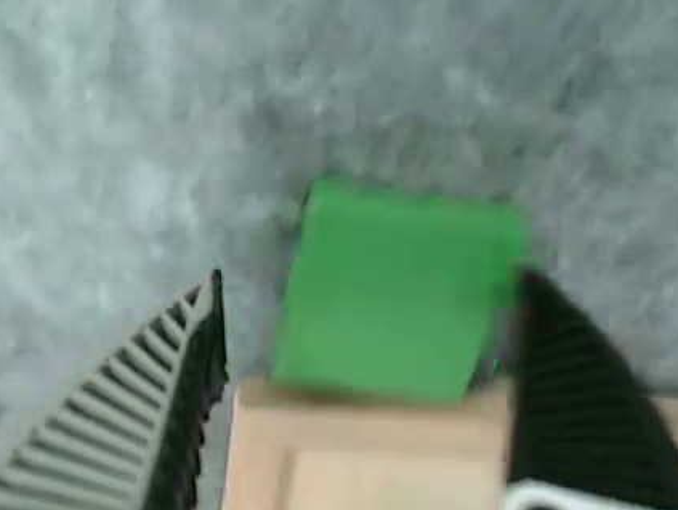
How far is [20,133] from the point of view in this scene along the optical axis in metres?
0.11

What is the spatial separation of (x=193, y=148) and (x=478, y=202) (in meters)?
0.05

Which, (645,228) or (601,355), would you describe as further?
(645,228)

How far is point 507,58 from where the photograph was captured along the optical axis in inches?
4.50

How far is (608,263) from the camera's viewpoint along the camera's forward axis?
136 mm

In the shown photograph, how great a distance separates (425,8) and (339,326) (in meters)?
0.05

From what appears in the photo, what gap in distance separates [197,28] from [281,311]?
0.171 feet

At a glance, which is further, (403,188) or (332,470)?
(332,470)

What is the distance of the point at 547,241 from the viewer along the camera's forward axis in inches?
5.19

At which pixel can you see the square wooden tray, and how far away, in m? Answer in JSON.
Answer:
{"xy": [351, 425], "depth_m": 0.140}

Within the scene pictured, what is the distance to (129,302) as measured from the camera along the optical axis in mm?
131

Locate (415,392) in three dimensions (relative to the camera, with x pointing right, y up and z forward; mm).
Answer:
(14, -25, 134)

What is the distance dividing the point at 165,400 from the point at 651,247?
91 millimetres

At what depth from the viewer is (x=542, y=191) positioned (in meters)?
0.13

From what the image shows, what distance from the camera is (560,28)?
113mm

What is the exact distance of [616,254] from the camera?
0.442 feet

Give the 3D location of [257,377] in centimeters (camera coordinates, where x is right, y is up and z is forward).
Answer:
(-1.6, -2.4, 14.2)

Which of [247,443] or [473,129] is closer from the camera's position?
[473,129]
